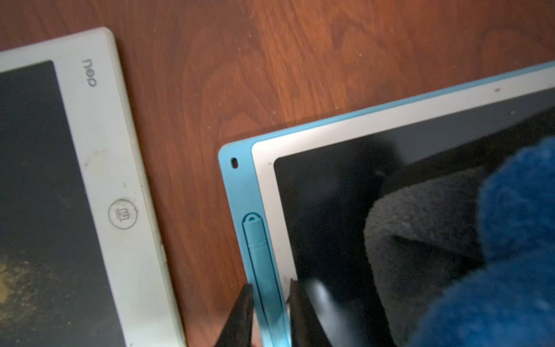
The tablet near (305, 175) is located 0.054 m from the end effector's fingertips.
